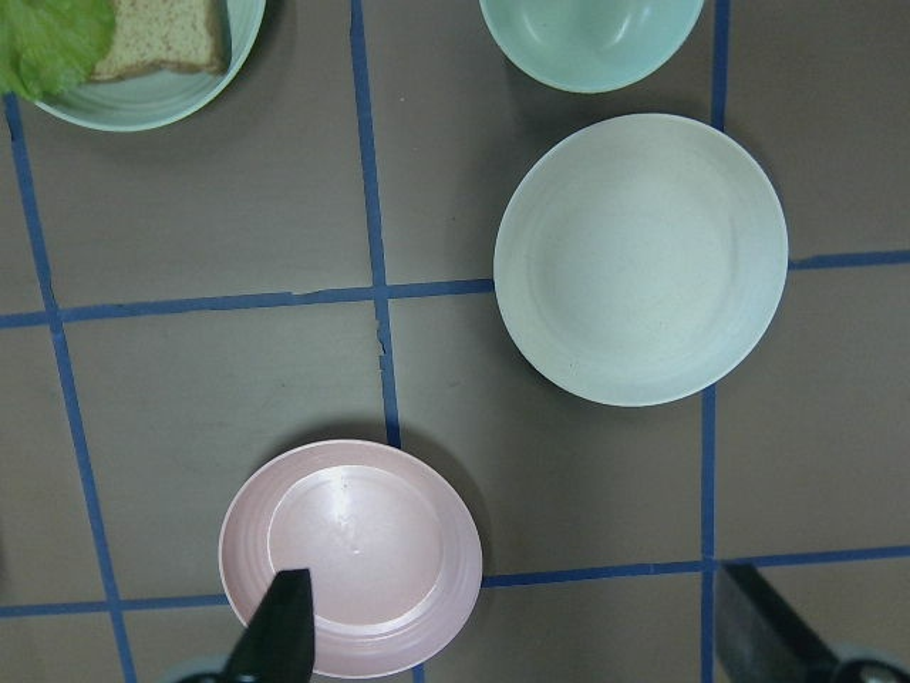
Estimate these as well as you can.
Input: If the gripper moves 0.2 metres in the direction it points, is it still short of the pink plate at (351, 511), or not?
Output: Yes.
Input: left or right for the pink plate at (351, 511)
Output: In the photo, the pink plate at (351, 511) is found to the left of the gripper.
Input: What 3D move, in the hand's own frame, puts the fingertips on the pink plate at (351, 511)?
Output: In the end effector's frame, the offset from the fingertips to the pink plate at (351, 511) is 0.097 metres left, 0.110 metres down and 0.337 metres forward.
